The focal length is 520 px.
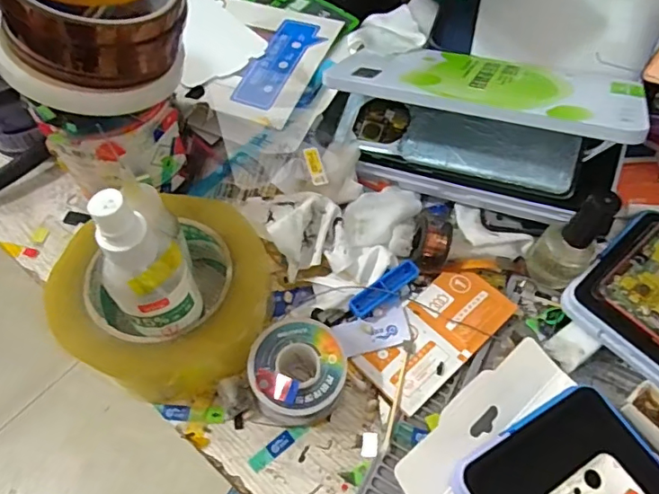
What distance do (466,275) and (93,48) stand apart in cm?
25.7

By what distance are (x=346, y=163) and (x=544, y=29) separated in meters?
0.188

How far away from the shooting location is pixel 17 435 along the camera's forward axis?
1005 mm

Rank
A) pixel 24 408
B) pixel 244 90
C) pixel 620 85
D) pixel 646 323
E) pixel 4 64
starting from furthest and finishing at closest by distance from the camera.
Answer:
pixel 24 408
pixel 244 90
pixel 620 85
pixel 646 323
pixel 4 64

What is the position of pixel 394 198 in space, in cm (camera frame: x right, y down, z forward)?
(4.5, -3.4, 36.2)

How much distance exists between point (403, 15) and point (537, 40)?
0.345 ft

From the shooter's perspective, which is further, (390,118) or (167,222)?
(390,118)

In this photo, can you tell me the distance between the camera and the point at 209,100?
1.186ft

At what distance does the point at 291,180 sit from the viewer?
13.93 inches

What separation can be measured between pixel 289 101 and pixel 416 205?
11.7cm

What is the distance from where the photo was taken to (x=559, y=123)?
28.1 centimetres

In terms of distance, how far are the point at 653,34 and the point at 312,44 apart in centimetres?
25.0

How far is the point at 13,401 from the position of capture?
41.23 inches

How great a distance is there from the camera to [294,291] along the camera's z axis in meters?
0.344

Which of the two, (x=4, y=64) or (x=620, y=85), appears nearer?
(x=4, y=64)

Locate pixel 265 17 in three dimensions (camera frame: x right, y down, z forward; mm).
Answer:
(-52, -189, 427)

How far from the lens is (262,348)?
291 mm

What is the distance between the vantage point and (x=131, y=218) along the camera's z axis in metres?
0.220

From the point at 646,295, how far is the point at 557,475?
117 millimetres

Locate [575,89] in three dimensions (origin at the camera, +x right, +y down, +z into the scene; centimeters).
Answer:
(15.4, -9.9, 32.5)

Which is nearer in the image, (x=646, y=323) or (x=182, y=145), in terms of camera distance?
(x=646, y=323)

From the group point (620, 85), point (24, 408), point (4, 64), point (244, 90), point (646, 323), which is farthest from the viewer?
point (24, 408)

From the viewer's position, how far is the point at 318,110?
37.1 centimetres
